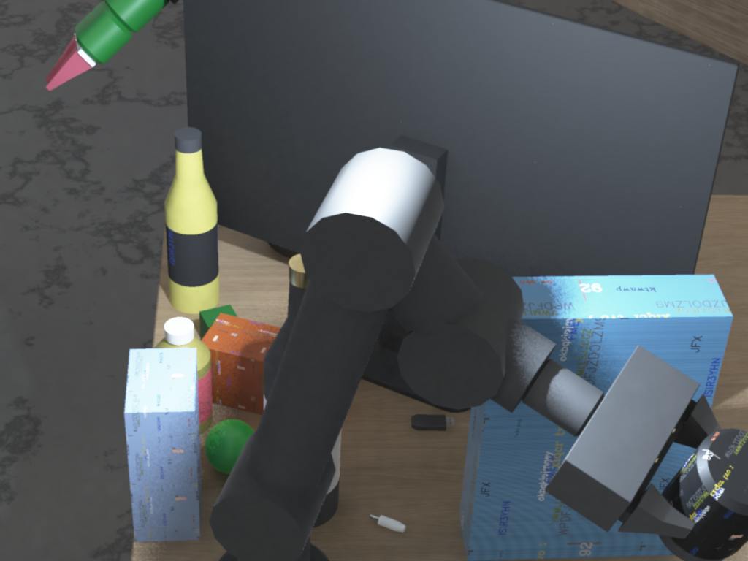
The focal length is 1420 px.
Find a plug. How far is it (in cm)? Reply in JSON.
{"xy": [388, 522], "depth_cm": 142.1}
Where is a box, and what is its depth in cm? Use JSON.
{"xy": [163, 444], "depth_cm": 132.3}
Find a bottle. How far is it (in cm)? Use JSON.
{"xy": [191, 229], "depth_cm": 162.6}
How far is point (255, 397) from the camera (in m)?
1.54
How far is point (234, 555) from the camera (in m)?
1.25
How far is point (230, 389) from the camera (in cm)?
154.8
